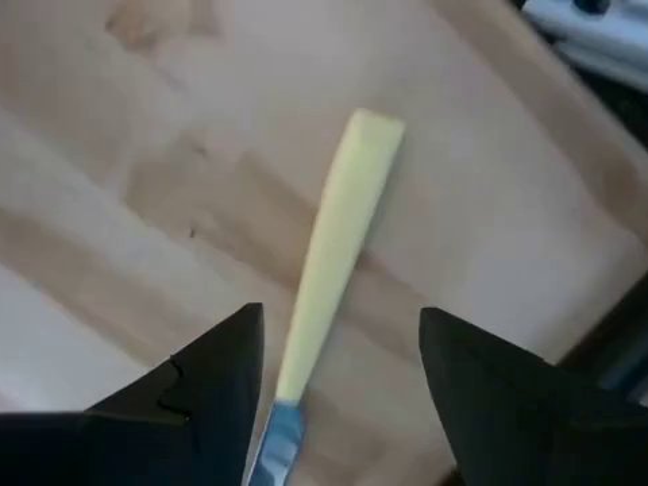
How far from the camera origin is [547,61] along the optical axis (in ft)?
0.534

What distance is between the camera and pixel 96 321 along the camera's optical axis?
0.533 ft

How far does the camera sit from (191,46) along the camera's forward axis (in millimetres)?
147

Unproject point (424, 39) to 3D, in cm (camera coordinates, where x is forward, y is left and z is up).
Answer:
(15.6, -3.5, 7.2)

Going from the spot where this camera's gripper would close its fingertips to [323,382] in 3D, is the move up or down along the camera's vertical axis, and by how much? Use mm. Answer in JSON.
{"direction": "down", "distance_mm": 37}

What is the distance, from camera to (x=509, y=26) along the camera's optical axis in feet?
0.521

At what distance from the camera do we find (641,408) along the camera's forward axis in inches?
2.49

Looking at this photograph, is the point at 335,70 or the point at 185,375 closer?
the point at 185,375

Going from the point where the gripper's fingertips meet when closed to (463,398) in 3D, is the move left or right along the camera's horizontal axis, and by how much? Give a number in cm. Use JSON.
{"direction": "right", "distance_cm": 2.2}

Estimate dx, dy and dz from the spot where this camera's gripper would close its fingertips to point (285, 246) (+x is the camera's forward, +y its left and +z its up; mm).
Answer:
(55, 20, 19)

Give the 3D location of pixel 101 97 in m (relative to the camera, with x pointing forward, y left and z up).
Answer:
(0.147, 0.077, 0.050)

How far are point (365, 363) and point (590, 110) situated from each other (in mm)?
130

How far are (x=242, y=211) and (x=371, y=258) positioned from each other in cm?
5.3

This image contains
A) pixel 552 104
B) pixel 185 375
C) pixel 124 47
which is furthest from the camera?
pixel 552 104

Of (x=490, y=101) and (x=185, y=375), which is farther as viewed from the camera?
(x=490, y=101)

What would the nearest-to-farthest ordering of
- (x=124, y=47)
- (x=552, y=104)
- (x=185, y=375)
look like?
1. (x=185, y=375)
2. (x=124, y=47)
3. (x=552, y=104)

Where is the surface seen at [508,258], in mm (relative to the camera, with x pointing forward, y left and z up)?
(177, -73, -6)

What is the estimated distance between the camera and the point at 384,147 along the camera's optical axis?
0.153 m

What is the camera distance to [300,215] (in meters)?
0.163

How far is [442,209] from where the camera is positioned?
6.68 inches

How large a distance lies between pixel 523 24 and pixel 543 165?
5.1cm

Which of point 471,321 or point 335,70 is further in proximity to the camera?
point 471,321

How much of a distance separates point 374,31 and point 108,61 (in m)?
0.092

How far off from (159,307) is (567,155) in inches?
6.55

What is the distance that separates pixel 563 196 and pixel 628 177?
0.087ft

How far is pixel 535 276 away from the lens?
180 mm

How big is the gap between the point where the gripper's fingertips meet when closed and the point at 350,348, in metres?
0.071
